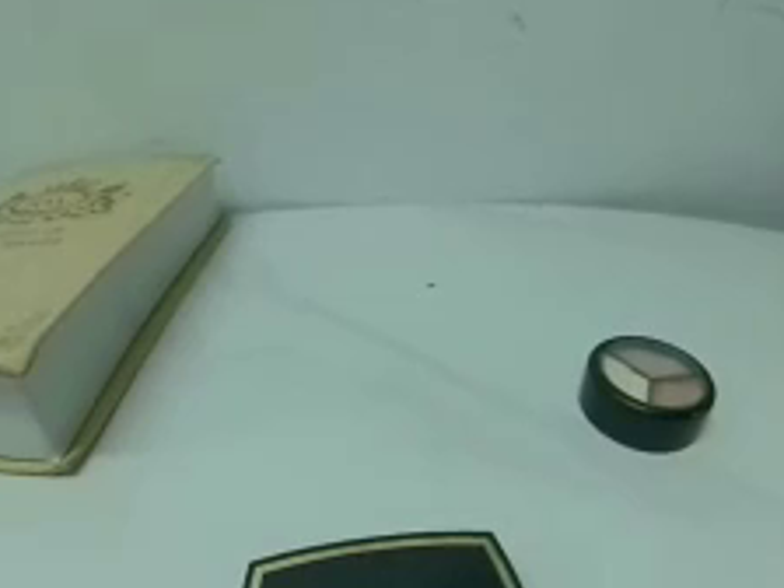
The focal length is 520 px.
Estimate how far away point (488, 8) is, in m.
0.297
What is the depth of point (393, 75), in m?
0.316
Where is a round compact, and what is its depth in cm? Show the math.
Pixel: (645, 390)
Opposite edges: (586, 374), (706, 414)
Apparent span = √((706 − 586)² + (414 − 374)²) = 126 px
Physical span ≈ 4.6 cm
Distance from the camera = focal length × physical span ÷ apparent span = 520 × 4.6 ÷ 126 = 19.0 cm
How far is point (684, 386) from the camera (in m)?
0.182
